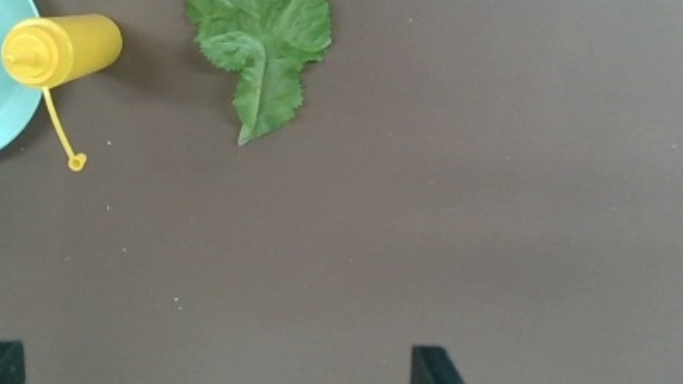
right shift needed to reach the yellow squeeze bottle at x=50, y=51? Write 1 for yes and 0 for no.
0
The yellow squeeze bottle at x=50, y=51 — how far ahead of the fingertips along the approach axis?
26.6 centimetres or so.
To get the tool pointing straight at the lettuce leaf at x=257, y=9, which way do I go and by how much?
The move is 0.6 centimetres to the right and 10.8 centimetres up.
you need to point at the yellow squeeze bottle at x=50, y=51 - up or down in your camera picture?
Looks like up.
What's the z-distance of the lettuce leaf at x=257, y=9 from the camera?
55.1 centimetres or so.
